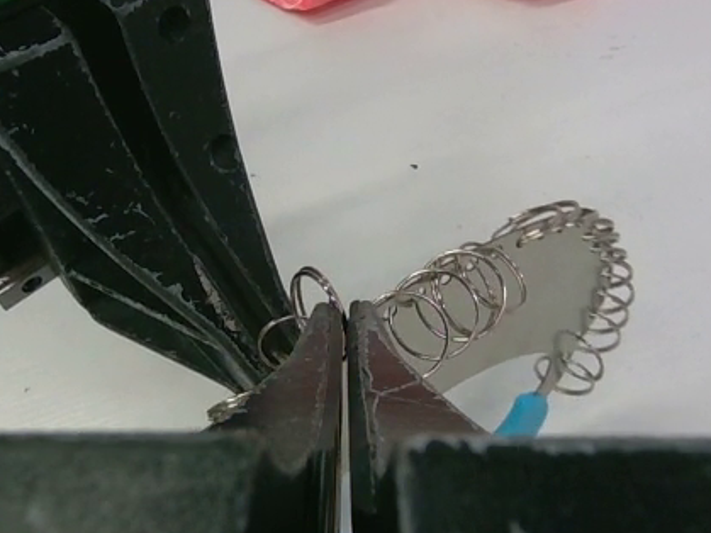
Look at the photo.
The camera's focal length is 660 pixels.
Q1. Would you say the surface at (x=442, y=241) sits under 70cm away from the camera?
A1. yes

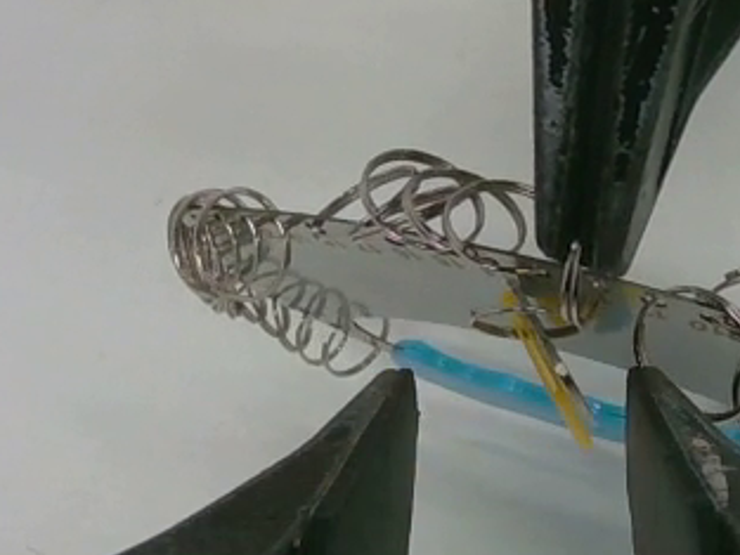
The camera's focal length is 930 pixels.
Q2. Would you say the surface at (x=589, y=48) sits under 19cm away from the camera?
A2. yes

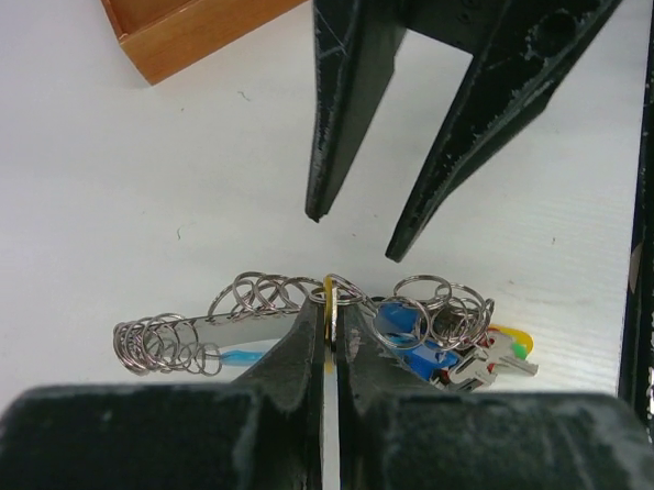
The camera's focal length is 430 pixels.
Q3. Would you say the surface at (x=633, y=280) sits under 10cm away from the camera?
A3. no

